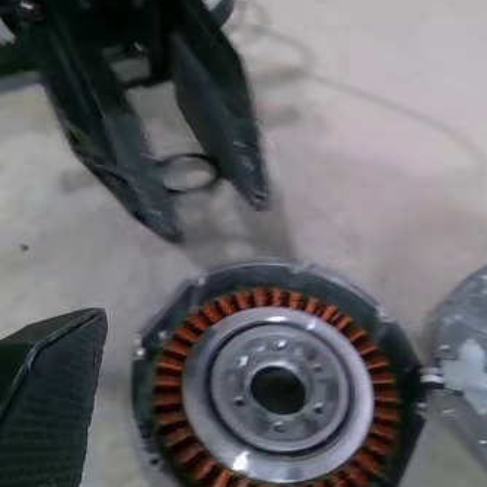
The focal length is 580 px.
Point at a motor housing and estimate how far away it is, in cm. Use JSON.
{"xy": [171, 401], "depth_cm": 17.3}
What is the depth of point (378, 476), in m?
0.17
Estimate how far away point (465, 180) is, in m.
0.28
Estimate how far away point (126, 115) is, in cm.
14.3
